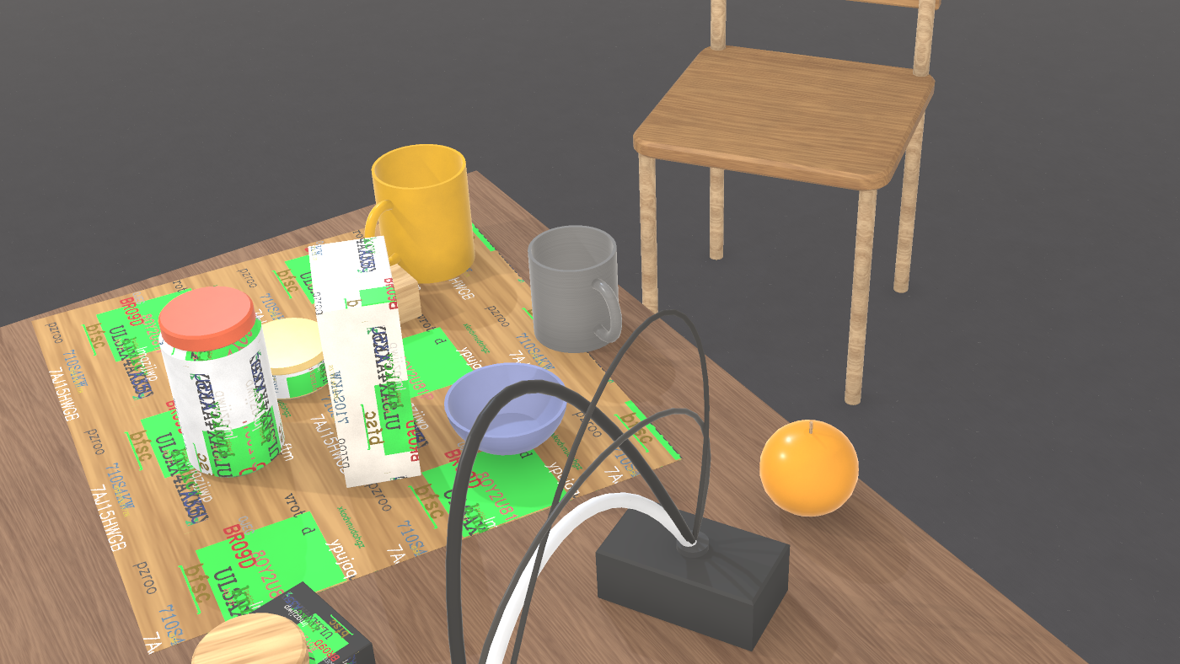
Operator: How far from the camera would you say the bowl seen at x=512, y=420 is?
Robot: The bowl seen at x=512, y=420 sits about 1.26 m away.
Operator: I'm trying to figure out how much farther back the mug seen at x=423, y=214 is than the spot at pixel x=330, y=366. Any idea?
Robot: Looks like 0.27 m.
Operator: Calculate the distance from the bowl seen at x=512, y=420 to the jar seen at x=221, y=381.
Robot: It's about 0.25 m.
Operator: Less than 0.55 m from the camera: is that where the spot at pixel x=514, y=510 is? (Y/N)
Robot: N
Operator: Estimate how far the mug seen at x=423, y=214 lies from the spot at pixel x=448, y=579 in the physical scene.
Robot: Somewhere around 0.65 m.
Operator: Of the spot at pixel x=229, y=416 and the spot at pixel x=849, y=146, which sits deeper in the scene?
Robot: The spot at pixel x=849, y=146 lies farther out.
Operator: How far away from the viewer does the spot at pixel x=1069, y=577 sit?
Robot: It's 2.25 m away.
